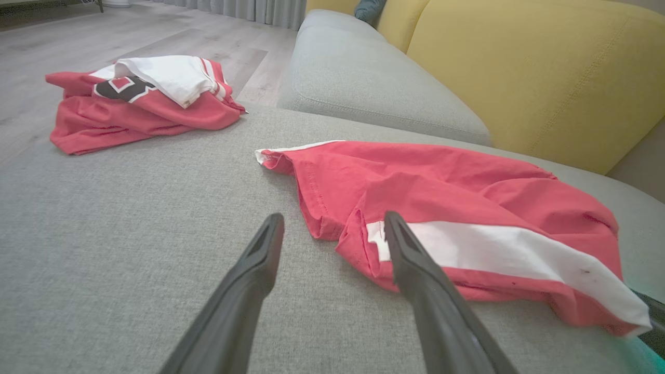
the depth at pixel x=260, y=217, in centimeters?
20.6
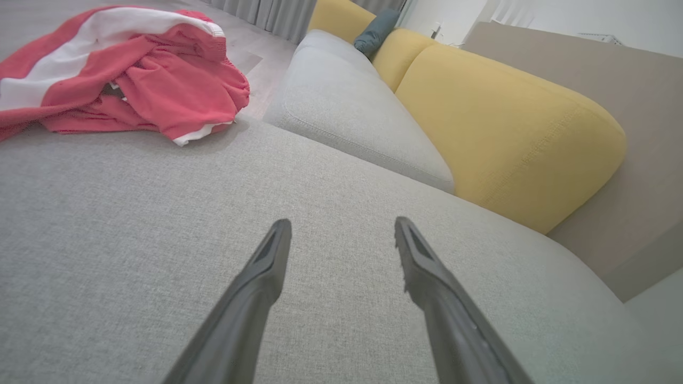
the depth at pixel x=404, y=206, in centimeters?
38.4
